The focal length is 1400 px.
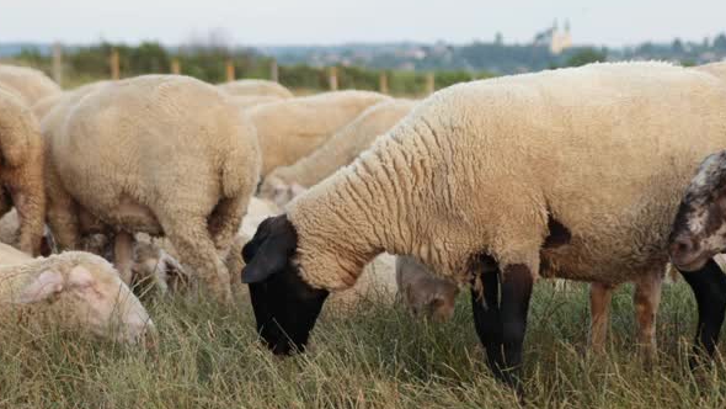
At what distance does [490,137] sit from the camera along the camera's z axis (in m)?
6.00

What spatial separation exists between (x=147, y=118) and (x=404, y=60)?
64.5 meters

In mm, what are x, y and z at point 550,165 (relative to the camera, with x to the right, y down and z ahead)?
(798, -167, 5936)

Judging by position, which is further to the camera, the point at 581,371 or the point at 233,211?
the point at 233,211

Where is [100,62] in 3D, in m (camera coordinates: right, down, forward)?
(-6.68, -3.61, 37.13)

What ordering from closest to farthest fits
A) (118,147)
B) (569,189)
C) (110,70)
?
(569,189)
(118,147)
(110,70)

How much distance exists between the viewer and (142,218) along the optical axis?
932 centimetres

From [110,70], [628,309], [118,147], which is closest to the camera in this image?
[628,309]

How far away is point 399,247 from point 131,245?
412cm

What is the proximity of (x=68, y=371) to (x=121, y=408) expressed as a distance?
693 mm

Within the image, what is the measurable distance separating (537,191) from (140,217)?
402 centimetres

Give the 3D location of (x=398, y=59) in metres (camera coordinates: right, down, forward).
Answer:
(1.88, -7.60, 74.60)

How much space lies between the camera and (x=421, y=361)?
6.57m

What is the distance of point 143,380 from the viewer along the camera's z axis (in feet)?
19.6

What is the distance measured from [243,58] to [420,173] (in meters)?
31.8

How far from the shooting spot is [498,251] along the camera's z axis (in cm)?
597

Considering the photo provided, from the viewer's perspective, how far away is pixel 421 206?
6.20m

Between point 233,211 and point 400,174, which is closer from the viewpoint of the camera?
point 400,174

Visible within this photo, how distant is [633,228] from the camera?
5932 mm

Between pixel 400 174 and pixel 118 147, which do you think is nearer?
pixel 400 174

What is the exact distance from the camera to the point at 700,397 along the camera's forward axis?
5479 millimetres

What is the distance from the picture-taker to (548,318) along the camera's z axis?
724cm

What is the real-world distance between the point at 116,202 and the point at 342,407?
3.97 meters
